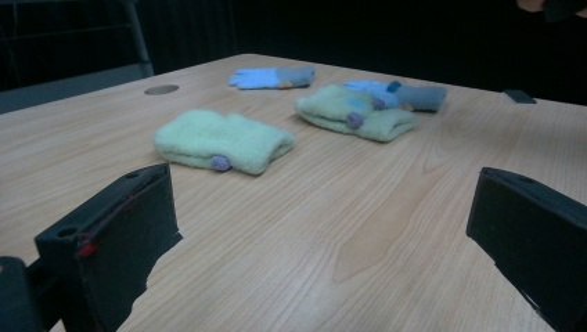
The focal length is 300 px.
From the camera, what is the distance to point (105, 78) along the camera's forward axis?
4.984 feet

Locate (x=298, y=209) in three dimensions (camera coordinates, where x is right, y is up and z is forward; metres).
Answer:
(0.003, -0.029, 0.204)

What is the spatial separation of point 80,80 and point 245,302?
1.73 meters

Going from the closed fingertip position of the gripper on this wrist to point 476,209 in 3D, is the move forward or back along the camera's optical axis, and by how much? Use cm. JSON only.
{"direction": "back", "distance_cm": 2.5}

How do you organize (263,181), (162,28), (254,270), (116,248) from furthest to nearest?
(162,28)
(263,181)
(254,270)
(116,248)

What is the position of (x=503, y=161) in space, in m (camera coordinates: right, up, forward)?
(0.174, 0.004, 0.247)

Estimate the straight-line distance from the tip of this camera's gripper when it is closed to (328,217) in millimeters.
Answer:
88

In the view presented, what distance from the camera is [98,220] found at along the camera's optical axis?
0.200ft

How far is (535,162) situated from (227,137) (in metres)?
0.26

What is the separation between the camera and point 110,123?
1.129 ft

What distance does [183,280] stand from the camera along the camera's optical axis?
6.24 inches

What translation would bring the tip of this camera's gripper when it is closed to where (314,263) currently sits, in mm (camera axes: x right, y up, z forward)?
(2, -46, 51)

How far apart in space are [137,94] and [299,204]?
0.35 metres

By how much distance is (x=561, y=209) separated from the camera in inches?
2.56

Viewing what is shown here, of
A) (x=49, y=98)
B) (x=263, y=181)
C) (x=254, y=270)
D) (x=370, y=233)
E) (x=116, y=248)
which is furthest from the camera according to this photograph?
(x=49, y=98)

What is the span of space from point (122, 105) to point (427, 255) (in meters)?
0.40

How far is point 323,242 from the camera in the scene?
0.18 m

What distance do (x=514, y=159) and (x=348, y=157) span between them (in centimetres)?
13.8

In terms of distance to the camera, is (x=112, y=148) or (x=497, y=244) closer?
(x=497, y=244)

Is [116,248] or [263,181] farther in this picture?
[263,181]

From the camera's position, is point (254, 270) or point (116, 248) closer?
point (116, 248)

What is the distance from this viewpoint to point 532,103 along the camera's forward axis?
354mm

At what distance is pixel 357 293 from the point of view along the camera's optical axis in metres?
0.15

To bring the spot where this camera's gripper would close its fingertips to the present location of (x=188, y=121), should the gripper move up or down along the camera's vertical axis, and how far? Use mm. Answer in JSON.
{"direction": "up", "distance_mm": 49}

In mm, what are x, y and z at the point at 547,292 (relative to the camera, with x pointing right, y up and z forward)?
(58, -29, 68)

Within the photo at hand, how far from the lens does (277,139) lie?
254 mm

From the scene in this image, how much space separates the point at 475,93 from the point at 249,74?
31.9 centimetres
